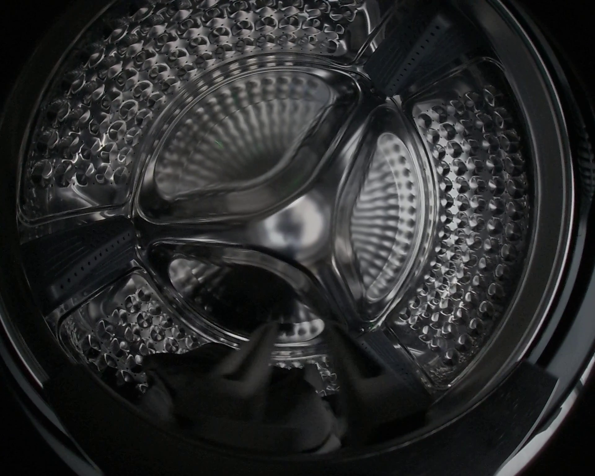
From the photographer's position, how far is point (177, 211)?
19.2cm

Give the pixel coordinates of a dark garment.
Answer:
[236,400]

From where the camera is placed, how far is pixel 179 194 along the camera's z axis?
0.194 meters

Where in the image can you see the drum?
(471, 186)

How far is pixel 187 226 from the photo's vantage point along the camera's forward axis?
0.614ft

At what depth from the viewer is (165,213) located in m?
0.190

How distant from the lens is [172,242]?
0.194 m
